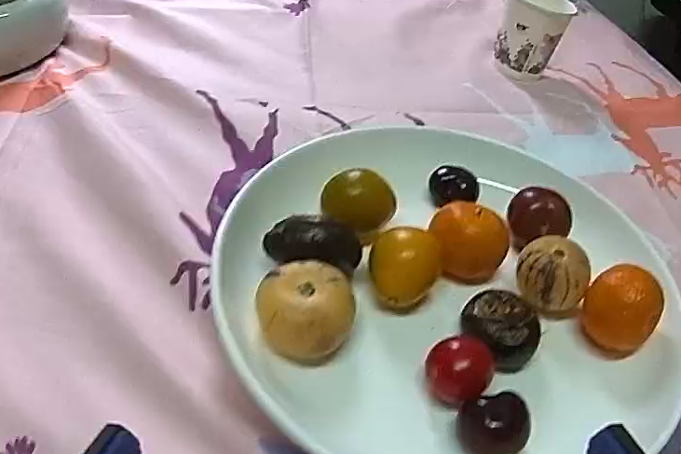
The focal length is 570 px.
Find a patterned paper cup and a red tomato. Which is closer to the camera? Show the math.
Patterned paper cup: pixel (535, 18), depth ≈ 47.3 cm
Red tomato: pixel (456, 367), depth ≈ 24.7 cm
Comparison: 24.7 < 47.3
Closer to the camera: red tomato
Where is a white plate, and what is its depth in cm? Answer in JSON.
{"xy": [363, 414], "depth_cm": 25.2}
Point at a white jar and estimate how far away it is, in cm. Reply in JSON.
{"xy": [1, 18], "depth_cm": 39.5}
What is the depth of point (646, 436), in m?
0.235
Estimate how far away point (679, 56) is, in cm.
115.0
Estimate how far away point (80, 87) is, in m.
0.422
